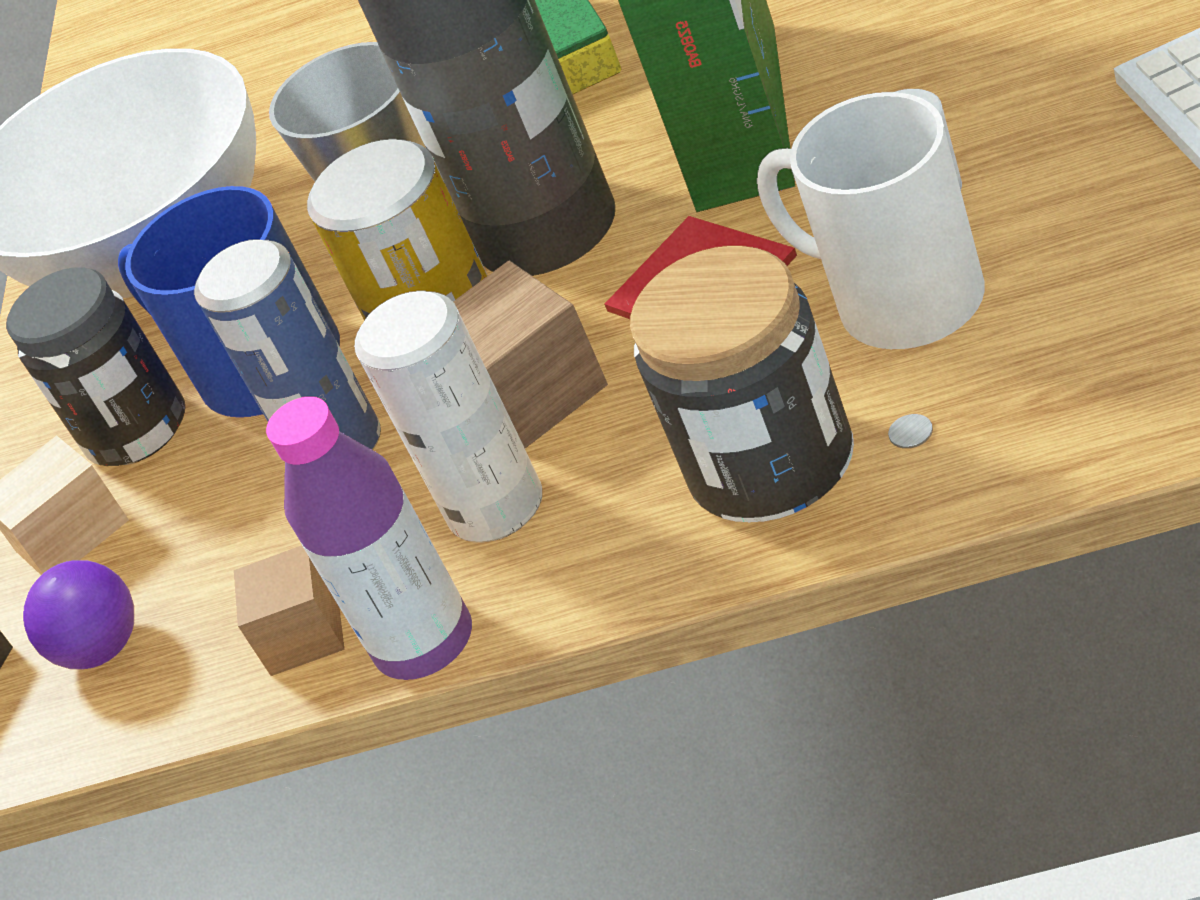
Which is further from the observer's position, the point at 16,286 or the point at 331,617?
the point at 16,286

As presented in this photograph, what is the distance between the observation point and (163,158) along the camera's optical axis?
146.7 centimetres

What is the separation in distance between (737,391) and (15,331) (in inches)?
17.07

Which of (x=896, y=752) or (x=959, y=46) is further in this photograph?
(x=896, y=752)

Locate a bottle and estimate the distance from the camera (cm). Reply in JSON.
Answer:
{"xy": [368, 544], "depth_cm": 103.4}

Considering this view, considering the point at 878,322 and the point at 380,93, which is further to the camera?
the point at 380,93

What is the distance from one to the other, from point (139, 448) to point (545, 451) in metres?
0.249

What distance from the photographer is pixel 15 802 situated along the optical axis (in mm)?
1125

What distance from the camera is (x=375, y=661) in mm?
1101

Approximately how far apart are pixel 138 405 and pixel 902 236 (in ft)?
1.459

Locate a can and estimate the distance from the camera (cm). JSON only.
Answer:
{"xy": [392, 225], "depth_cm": 119.1}

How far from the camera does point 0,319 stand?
1.432m

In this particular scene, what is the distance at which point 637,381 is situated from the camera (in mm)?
1199

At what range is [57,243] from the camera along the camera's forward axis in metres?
1.441

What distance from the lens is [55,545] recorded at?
48.29 inches

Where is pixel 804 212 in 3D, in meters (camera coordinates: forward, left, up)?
(1.254, -0.114, 0.133)

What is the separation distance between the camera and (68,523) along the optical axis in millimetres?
1226

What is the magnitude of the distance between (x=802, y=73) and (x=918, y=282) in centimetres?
26.9

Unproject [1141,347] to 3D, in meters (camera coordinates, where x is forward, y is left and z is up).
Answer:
(1.100, -0.266, 0.050)
